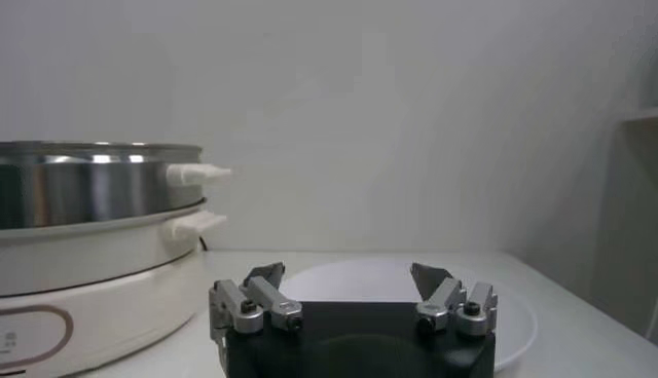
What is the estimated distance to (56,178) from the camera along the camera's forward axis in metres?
0.290

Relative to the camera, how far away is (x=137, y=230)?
0.341 meters

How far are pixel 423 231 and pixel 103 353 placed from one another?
0.592 meters

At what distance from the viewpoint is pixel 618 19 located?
66.5 cm

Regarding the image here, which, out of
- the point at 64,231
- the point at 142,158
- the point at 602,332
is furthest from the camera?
the point at 602,332

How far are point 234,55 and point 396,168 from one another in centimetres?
41.4

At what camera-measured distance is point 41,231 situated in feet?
0.940

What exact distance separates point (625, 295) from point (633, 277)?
43 millimetres

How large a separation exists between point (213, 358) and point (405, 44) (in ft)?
2.105

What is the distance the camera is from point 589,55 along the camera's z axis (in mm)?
677

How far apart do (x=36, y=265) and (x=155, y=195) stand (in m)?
0.112

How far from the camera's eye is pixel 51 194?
28.9cm

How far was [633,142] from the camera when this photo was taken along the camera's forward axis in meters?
0.698

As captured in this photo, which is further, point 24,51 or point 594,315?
point 24,51

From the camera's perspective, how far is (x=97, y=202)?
1.014 feet

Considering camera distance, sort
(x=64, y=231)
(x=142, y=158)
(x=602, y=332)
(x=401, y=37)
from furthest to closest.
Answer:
(x=401, y=37), (x=602, y=332), (x=142, y=158), (x=64, y=231)

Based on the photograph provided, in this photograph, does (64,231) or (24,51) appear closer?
(64,231)

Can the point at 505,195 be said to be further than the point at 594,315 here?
Yes

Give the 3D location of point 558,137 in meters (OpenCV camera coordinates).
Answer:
(0.474, -0.112, 0.701)

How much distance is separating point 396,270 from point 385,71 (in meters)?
0.401

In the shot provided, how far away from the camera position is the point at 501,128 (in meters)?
0.702

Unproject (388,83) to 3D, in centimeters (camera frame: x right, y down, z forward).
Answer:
(11.4, -22.1, 69.6)

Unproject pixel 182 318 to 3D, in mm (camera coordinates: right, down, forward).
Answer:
(-180, 154, 401)
